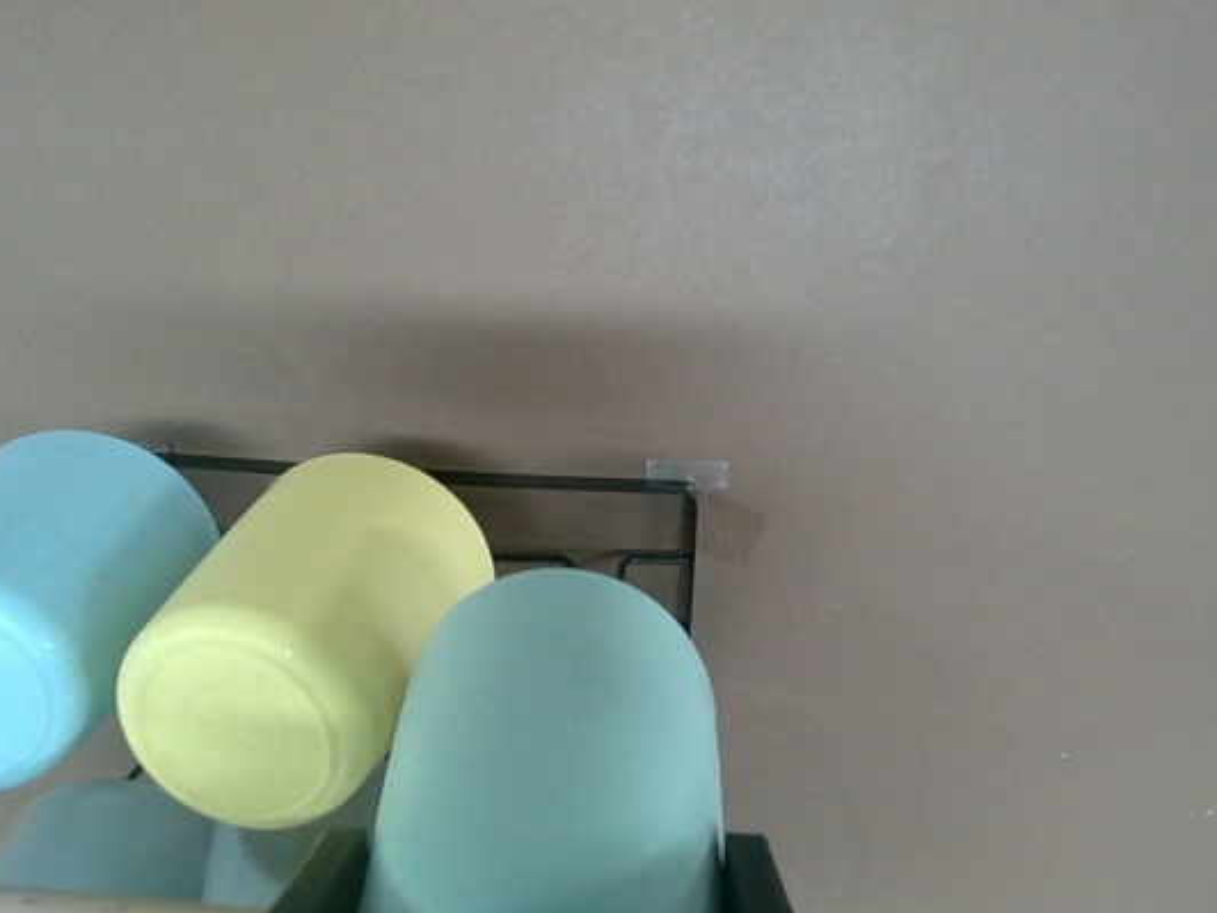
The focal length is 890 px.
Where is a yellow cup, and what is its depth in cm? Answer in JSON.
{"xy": [261, 687], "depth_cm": 18.2}
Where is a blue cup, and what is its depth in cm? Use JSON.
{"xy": [17, 589], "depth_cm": 19.5}
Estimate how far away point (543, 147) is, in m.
0.294
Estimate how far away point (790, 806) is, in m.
0.377
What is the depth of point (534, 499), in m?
0.335
